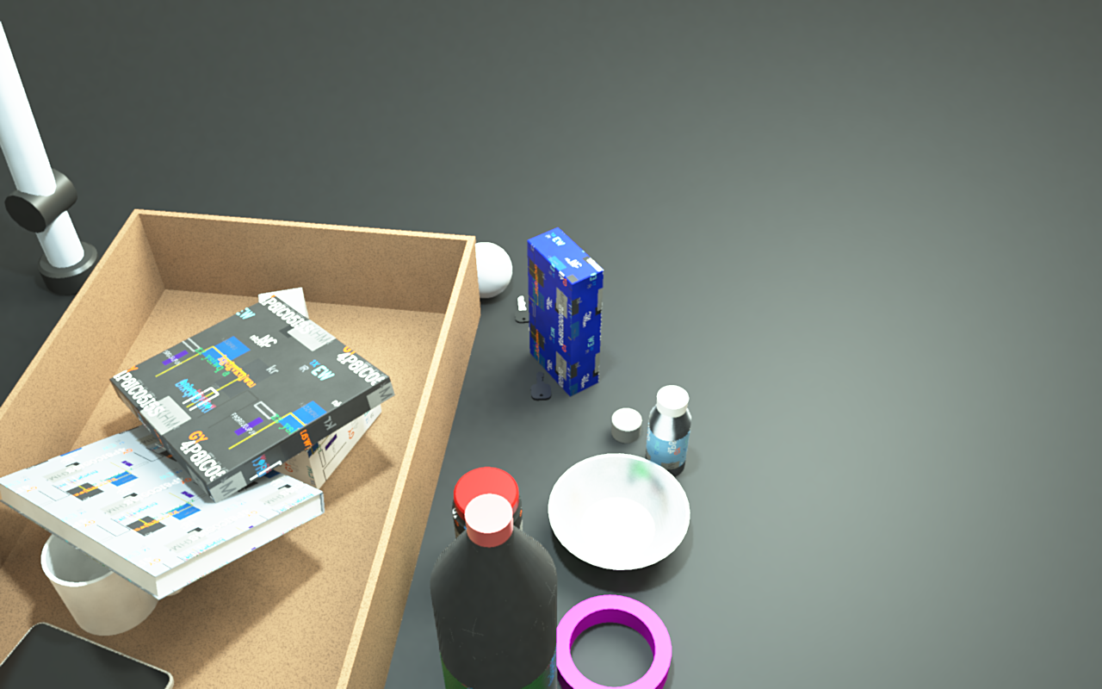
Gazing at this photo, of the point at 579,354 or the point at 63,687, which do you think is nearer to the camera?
the point at 63,687

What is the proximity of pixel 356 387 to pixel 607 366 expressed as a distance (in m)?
0.324

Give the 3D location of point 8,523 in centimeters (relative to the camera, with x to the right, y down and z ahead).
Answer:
(-52.2, 17.2, 99.1)

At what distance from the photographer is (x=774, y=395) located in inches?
45.13

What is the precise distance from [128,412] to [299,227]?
10.83 inches

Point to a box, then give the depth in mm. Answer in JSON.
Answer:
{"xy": [250, 394], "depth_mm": 986}

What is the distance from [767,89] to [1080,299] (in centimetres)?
57.4

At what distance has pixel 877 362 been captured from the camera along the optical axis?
1.183 meters

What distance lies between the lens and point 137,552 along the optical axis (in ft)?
2.721

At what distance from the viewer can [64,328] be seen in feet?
3.468

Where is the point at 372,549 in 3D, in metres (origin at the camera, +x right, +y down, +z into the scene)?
(-0.174, 0.199, 1.001)

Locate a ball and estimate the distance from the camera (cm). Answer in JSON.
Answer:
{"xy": [492, 270], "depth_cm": 121.6}

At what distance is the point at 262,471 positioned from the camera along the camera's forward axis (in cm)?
92.2

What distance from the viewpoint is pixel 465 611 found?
67.9cm

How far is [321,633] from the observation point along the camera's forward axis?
93.7 centimetres

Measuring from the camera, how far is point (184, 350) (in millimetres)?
1068

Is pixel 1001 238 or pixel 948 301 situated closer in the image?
pixel 948 301

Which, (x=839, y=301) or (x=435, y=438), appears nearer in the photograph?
(x=435, y=438)

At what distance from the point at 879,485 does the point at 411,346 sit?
538mm
